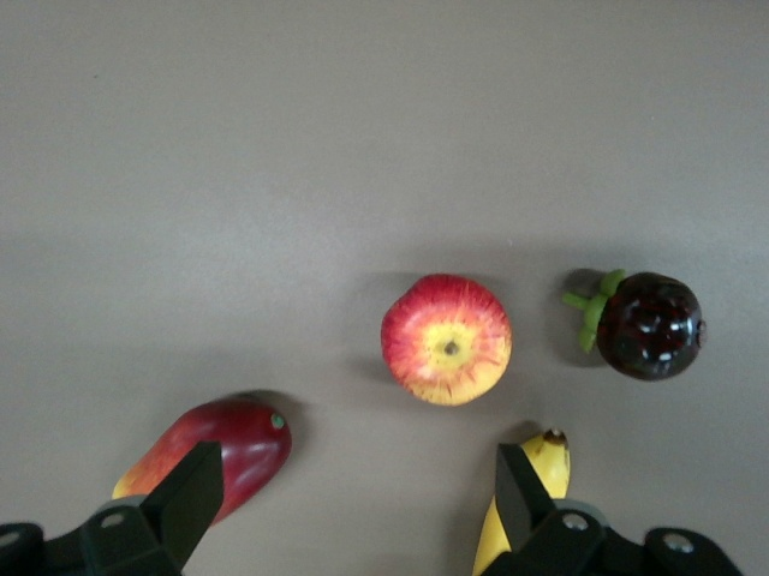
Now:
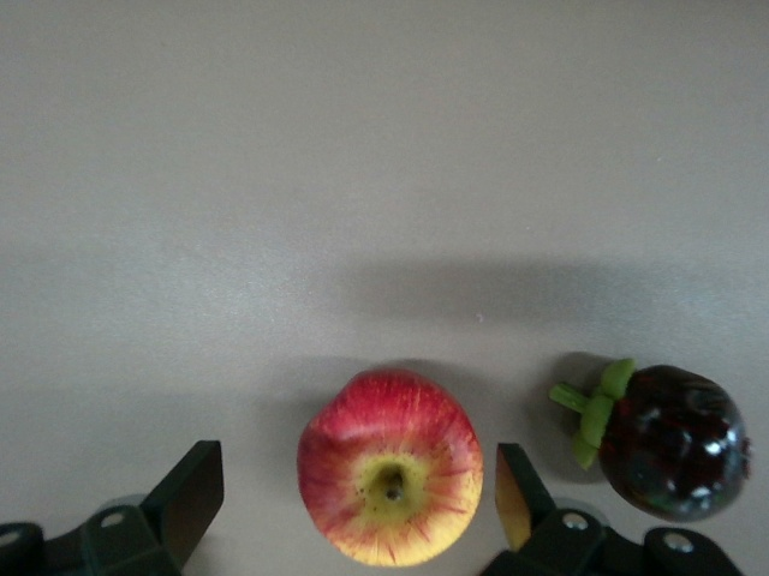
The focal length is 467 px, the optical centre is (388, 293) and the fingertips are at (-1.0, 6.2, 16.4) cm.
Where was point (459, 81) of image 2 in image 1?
[497, 60]
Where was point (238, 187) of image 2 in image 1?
[326, 145]
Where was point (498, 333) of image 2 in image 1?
[523, 254]
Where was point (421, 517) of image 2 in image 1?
[469, 365]
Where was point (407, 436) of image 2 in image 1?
[460, 310]
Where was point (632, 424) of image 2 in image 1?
[620, 311]
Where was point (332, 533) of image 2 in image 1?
[407, 378]
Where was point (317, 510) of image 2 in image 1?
[398, 363]
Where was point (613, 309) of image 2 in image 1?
[613, 234]
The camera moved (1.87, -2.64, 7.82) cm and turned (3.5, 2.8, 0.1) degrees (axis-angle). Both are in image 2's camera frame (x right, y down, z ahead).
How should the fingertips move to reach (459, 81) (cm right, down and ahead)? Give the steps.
Same point in image 1: (497, 60)
Lens distortion: small, but there's too little parallax to triangulate reliably
Depth by eye ≈ 22.7 cm
Right of the camera = (x - centre x) · depth / focal length = (459 - 388) · 22.7 / 467 = 3.5 cm
Down from the camera = (y - centre y) · depth / focal length = (81 - 293) · 22.7 / 467 = -10.3 cm
Offset = (right, down, depth) - fingertips = (3.5, -10.3, 22.7) - (-1.0, 6.2, 16.4) = (4.5, -16.5, 6.3) cm
Would the fingertips close on that exact spot? no
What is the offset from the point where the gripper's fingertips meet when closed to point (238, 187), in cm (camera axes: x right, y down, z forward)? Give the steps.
Same point in image 1: (326, 145)
Lens distortion: small
With the camera's turn undone = (326, 145) rotated by (-3.5, -2.8, -0.1) degrees = (304, 175)
Parallax in x = 304 - 238 = 66 px
Pixels from centre = 304 - 388 = -84 px
Depth = (focal length · move right - pixels from centre · move ahead) / parallax = (467 · 1.87 - (-84) · 7.82) / 66 = (873.29 - (-656.88)) / 66 = 1530.17 / 66 = 23.2 cm
Right of the camera = (x - centre x) · depth / focal length = (238 - 388) · 23.2 / 467 = -7.5 cm
Down from the camera = (y - centre y) · depth / focal length = (187 - 293) · 23.2 / 467 = -5.3 cm
Offset = (right, down, depth) - fingertips = (-7.5, -5.3, 23.2) - (-1.0, 6.2, 16.4) = (-6.5, -11.5, 6.8) cm
Would the fingertips close on that exact spot? no
